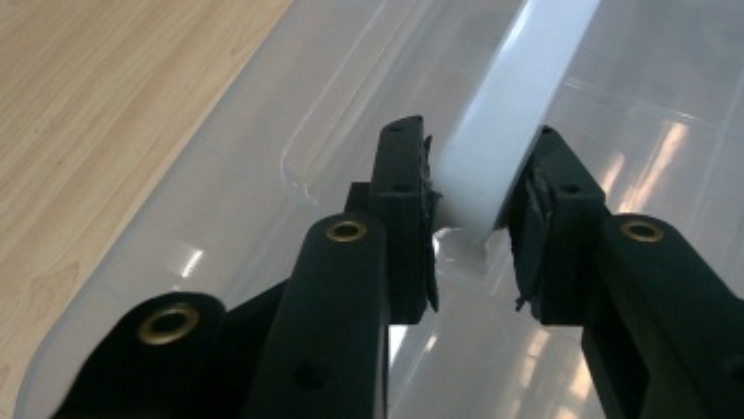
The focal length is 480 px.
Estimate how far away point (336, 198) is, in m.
0.320
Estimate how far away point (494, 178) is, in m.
0.094
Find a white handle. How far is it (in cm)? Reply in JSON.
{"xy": [530, 66], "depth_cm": 9.9}
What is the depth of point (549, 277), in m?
0.084
